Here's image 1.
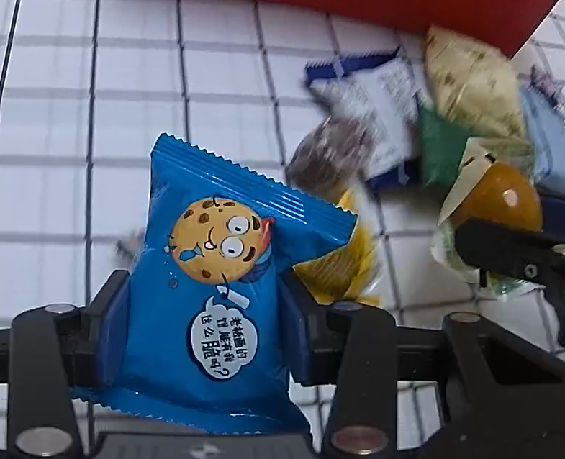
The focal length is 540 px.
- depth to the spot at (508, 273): 19.8 cm
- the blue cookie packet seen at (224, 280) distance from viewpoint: 13.9 cm
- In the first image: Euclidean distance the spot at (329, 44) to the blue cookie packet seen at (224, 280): 22.1 cm
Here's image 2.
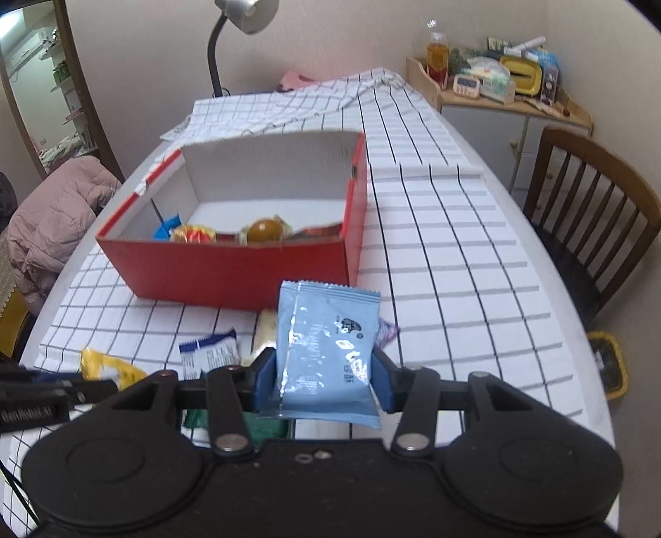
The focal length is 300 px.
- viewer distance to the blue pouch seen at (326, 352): 13.2 cm
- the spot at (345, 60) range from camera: 87.2 cm
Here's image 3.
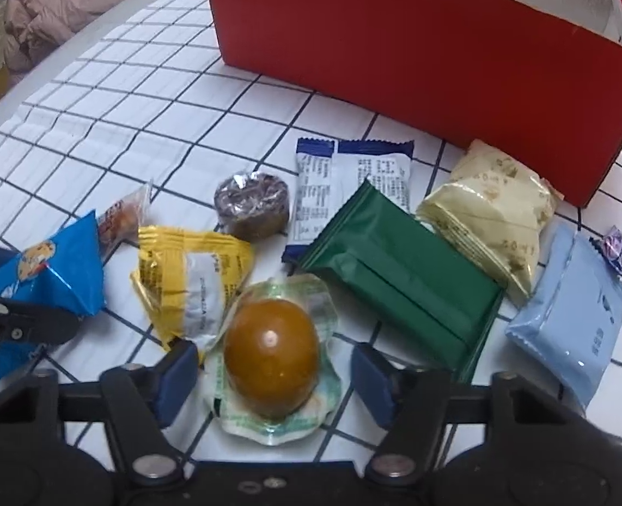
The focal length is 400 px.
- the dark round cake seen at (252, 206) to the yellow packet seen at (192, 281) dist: 4.5 cm
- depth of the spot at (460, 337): 16.1 cm
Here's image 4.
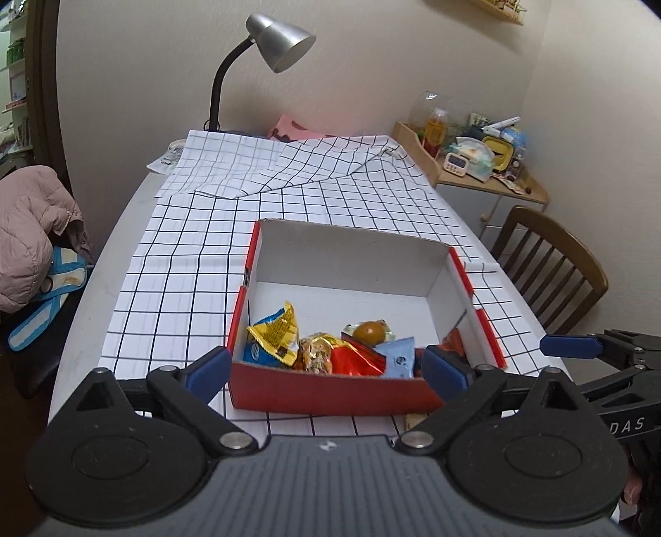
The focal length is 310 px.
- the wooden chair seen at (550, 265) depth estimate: 92.1 cm
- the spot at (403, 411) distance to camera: 32.4 cm
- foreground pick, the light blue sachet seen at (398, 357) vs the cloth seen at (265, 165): the light blue sachet
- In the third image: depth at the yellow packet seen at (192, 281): 15.6 cm
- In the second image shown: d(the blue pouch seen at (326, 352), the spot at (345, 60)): 109.2 cm
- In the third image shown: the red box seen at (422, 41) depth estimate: 19.0 cm
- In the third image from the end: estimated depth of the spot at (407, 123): 62.9 cm
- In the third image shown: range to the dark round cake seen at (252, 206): 18.0 cm
